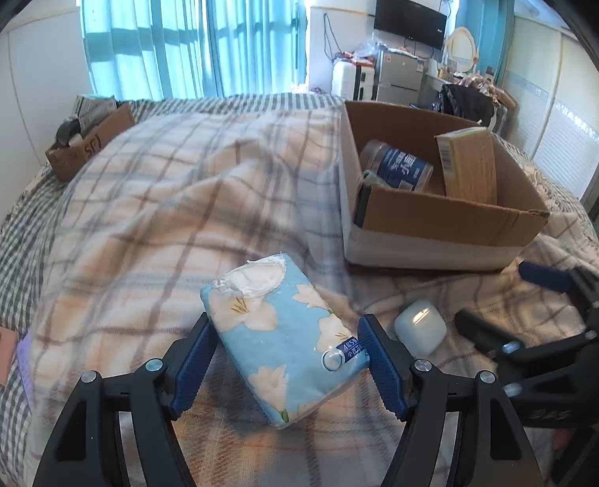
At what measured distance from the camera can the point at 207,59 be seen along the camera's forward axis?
1.603 metres

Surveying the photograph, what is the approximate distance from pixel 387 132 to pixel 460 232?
0.612 ft

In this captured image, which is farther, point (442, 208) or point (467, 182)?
point (467, 182)

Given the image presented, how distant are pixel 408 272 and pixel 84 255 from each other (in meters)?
0.299

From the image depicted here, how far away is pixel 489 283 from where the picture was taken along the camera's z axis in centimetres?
20.5

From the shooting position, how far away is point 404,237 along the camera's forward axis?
0.607ft

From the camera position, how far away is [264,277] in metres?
0.112

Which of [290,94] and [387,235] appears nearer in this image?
[387,235]

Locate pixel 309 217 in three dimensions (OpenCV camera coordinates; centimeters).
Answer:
(1.2, -3.0, 28.0)

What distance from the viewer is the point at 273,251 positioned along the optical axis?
0.686 ft

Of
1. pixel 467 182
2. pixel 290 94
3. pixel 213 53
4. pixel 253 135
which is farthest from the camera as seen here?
pixel 213 53

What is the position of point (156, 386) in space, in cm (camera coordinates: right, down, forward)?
(-4.7, 4.7, 5.9)

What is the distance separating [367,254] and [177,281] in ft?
0.515

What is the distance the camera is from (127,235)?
16.1cm

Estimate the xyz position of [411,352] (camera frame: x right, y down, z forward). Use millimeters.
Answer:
(98, 92, 179)

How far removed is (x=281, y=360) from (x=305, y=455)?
0.214 feet

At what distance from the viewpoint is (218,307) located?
0.099 m

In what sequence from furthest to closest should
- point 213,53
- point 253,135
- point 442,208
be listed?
point 213,53, point 253,135, point 442,208

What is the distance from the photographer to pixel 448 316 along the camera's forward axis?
0.205 metres

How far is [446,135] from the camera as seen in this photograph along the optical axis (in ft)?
0.660

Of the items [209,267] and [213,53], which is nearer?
[209,267]

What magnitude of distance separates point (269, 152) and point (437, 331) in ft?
0.873

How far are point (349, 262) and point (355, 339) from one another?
15.0 centimetres
